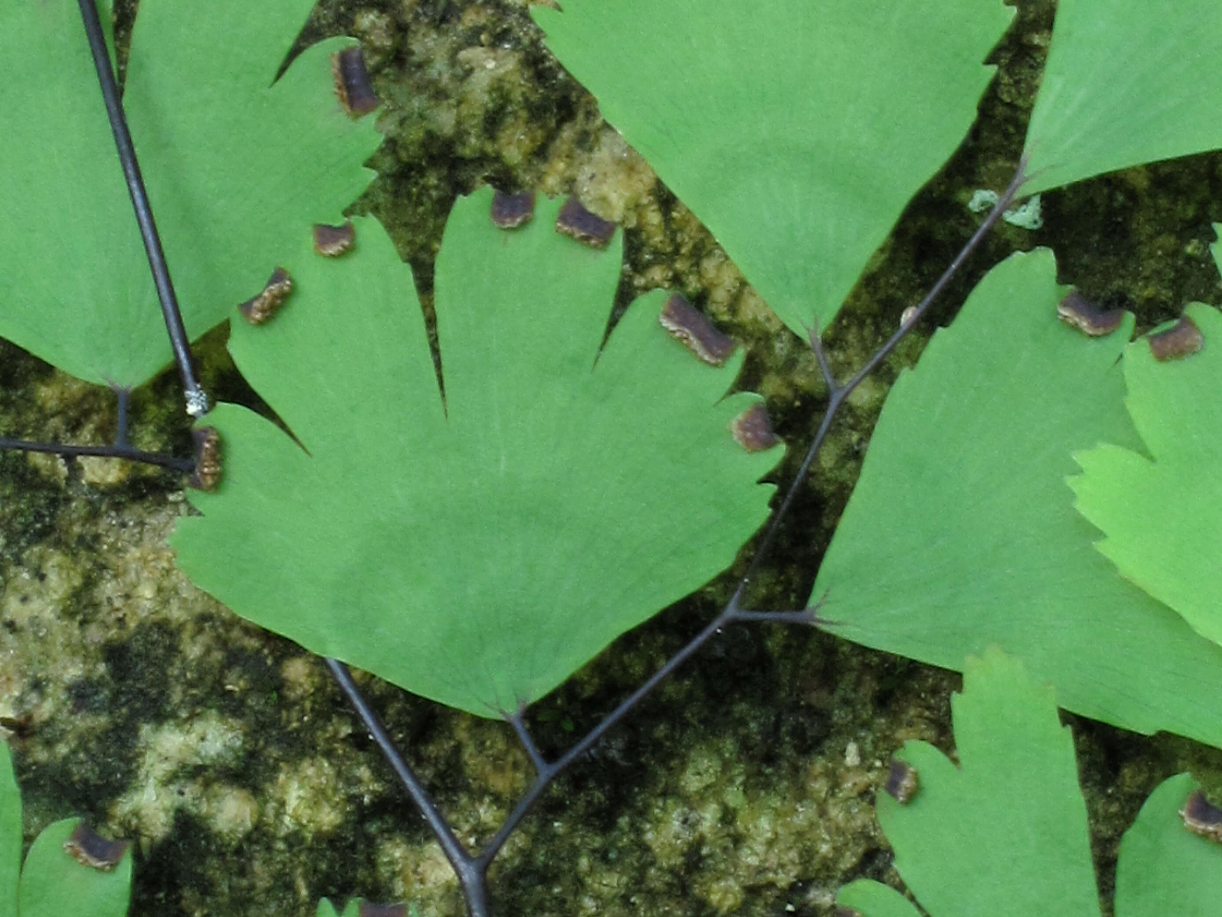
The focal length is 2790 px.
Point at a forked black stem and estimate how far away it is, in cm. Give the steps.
Position in the image: (707, 633)
Edge pixels: (440, 843), (1021, 162)
Size in the image = sqrt((1021 - 440)^2 + (843 - 162)^2) = 895 px
Physical size: about 3.6 cm
Depth = focal length * physical size / size in the image = 2790 * 3.6 / 895 = 11.2 cm
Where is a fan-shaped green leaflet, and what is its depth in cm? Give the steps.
Position in the image: (471, 471)
Edge pixels: (198, 494), (773, 453)
Size in the image = sqrt((773 - 198)^2 + (494 - 453)^2) = 576 px
Physical size: about 2.3 cm
Depth = focal length * physical size / size in the image = 2790 * 2.3 / 576 = 11.1 cm
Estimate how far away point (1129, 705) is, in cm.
10.9
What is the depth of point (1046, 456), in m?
0.109
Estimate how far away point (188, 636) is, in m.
0.116
